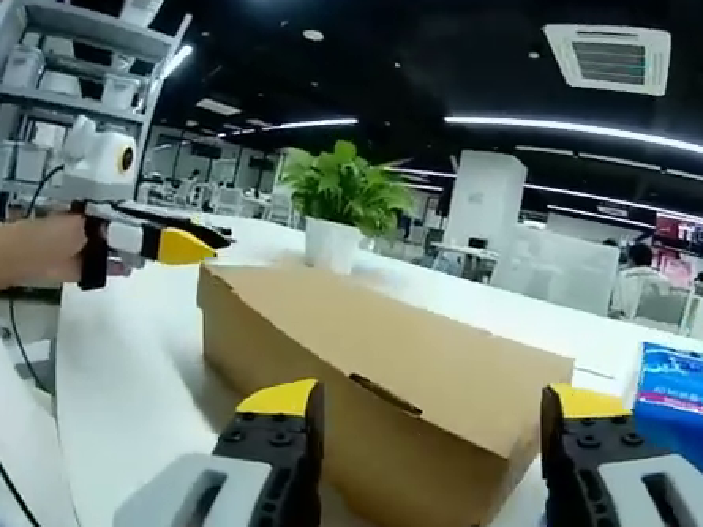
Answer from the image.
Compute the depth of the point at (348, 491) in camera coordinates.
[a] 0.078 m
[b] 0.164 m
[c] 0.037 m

[b] 0.164 m

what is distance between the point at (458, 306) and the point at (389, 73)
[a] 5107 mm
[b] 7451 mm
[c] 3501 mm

[c] 3501 mm

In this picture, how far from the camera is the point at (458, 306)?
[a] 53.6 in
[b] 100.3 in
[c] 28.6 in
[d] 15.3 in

[c] 28.6 in

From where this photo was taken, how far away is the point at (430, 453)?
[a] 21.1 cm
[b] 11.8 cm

[b] 11.8 cm

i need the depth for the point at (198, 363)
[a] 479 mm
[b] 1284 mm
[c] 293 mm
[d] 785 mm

[c] 293 mm

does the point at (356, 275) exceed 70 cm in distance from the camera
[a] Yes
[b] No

[a] Yes

